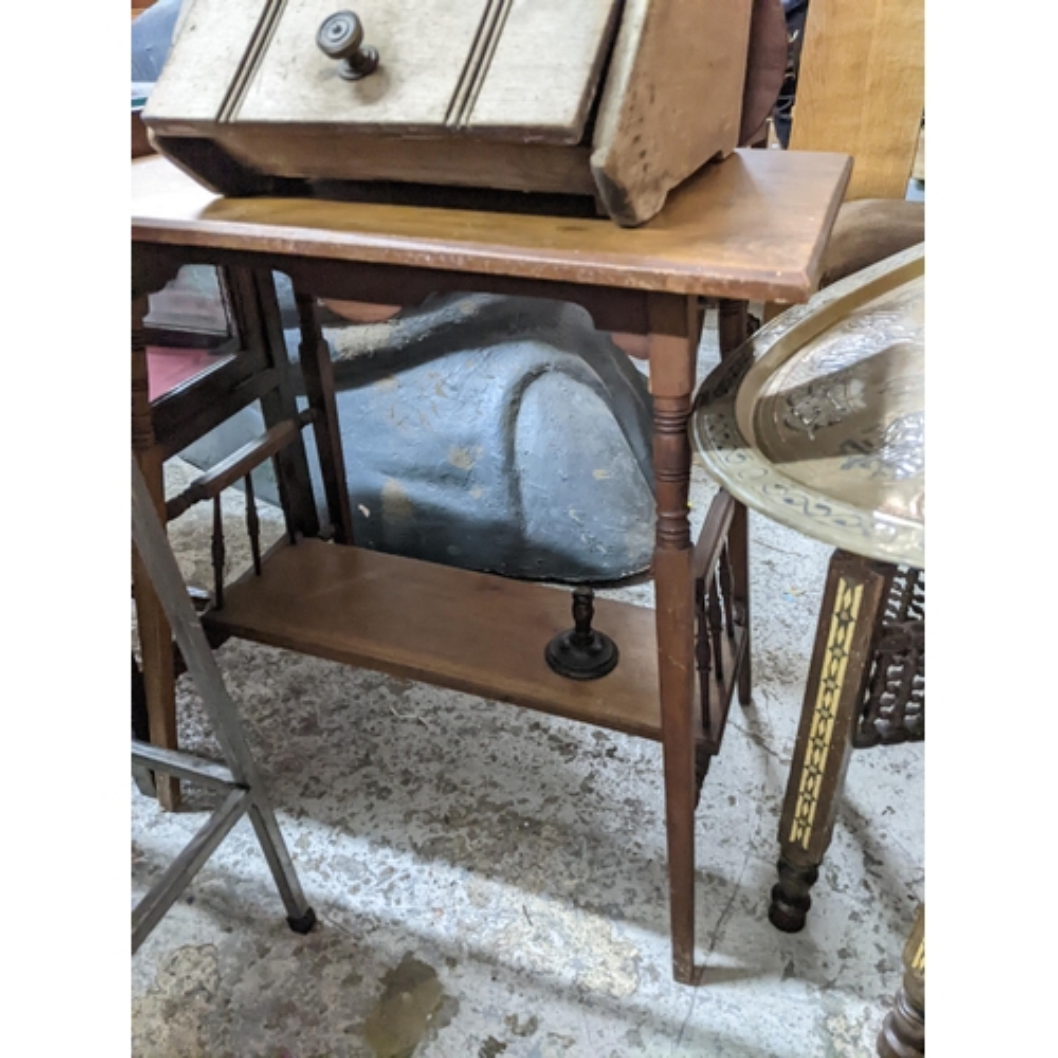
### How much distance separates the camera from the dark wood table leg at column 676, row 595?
Approximately 53.9 in.

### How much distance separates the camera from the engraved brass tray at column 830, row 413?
Approximately 55.6 in.

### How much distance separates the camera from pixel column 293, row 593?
Approximately 72.5 in.

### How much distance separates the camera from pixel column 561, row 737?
Approximately 76.5 in.

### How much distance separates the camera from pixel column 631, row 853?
Approximately 68.9 in.

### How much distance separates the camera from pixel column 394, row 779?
Approximately 73.9 in.

